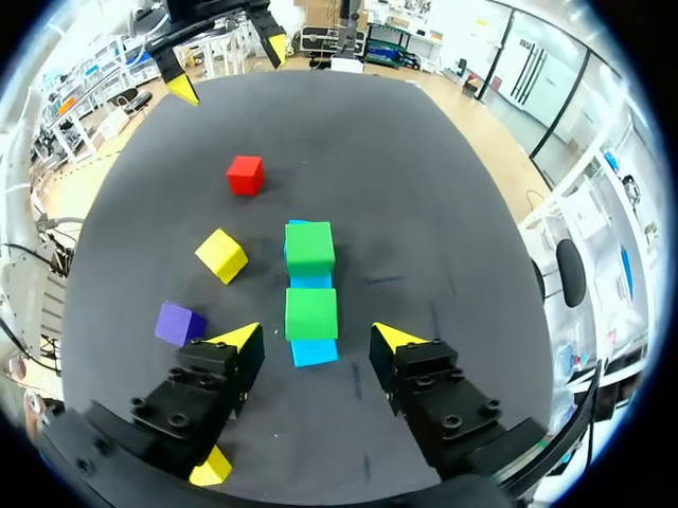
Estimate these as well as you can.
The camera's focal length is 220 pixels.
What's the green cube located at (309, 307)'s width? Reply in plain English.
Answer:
Around 2.9 cm, I'd say.
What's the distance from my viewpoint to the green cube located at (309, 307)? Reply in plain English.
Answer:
Estimated at 12.4 cm.
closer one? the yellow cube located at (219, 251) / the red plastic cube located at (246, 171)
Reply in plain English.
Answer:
Going with the yellow cube.
